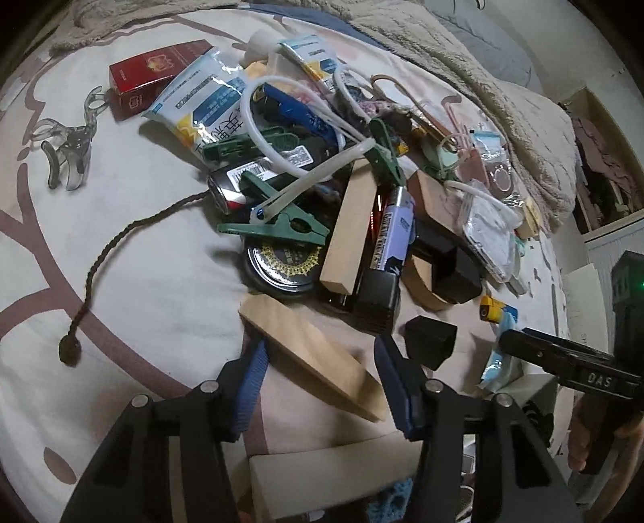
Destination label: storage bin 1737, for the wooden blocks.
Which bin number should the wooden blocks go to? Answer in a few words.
Storage bin 1737

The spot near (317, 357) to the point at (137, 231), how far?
Around 10.7 centimetres.

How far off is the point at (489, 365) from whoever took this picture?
That's 15.9 centimetres.

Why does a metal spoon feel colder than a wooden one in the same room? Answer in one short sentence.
Metal conducts heat away from your hand faster than wood does.

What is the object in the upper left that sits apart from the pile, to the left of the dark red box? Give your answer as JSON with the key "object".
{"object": "silver metal claw-like clip"}

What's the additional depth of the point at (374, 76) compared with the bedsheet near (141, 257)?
About 7.5 centimetres further away.

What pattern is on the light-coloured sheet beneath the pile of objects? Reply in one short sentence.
It has brownish-pink curving branches with small leaf-like spots.

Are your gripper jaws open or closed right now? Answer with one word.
Open

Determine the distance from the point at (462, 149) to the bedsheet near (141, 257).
Around 29.8 centimetres.

